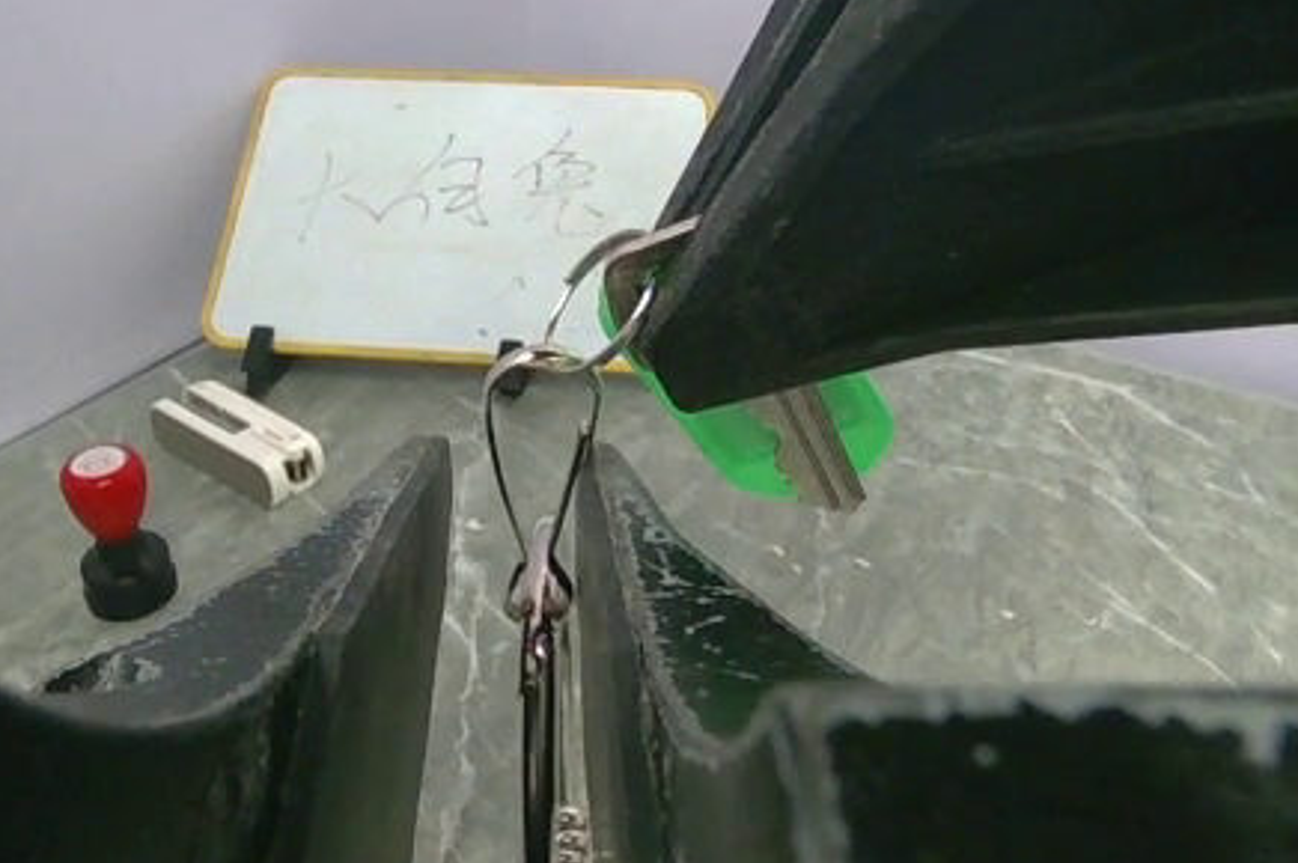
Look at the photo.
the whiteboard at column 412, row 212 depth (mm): 721
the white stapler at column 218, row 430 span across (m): 0.046
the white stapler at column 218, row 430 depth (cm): 60.7
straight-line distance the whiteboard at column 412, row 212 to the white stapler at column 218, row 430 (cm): 19.0
